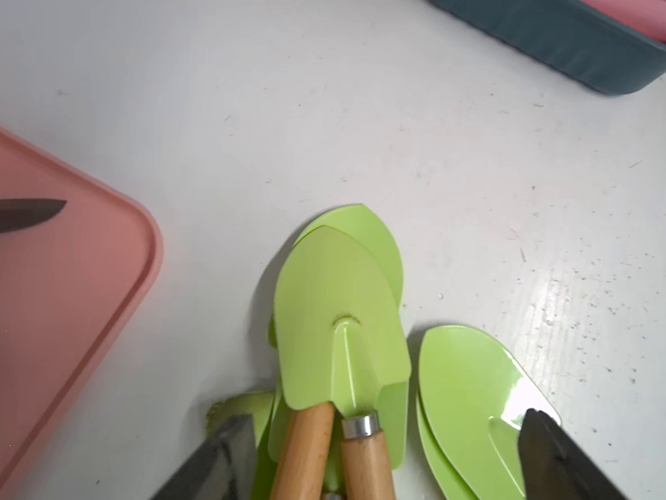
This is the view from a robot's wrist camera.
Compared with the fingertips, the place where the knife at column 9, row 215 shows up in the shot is higher.
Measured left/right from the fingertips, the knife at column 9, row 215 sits 0.218 m left.
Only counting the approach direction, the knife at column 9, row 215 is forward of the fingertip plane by 0.131 m.
